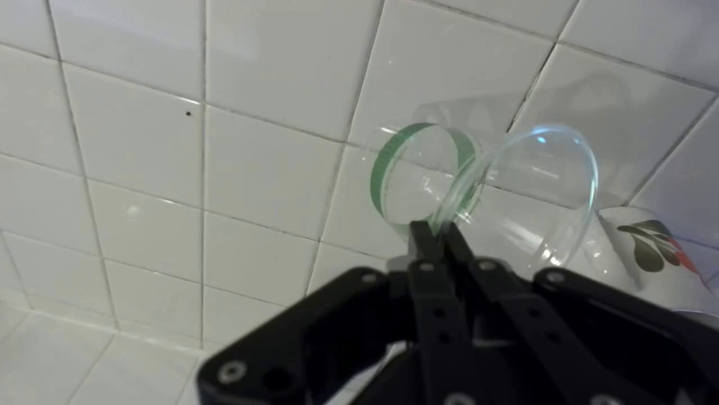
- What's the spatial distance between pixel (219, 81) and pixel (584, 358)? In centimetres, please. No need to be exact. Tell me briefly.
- The distance of pixel (219, 81) from pixel (584, 358) is about 29 centimetres.
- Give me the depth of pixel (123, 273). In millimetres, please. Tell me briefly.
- The camera is separated from pixel (123, 273) by 459 millimetres.
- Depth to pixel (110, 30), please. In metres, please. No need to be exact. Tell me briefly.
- From the viewpoint of this photo, pixel (110, 30) is 0.29 metres away.
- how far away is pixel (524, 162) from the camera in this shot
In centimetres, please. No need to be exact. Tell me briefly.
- The camera is separated from pixel (524, 162) by 31 centimetres.
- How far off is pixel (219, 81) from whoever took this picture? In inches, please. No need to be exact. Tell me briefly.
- The distance between the lens and pixel (219, 81) is 12 inches.
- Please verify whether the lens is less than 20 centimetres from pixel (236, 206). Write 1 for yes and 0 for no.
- 0
